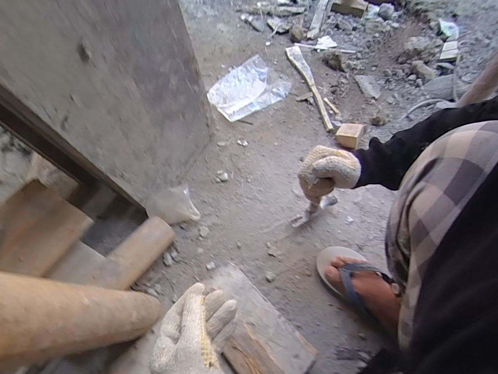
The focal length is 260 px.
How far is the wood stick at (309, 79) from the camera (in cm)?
83.0
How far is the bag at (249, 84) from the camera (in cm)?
81.8
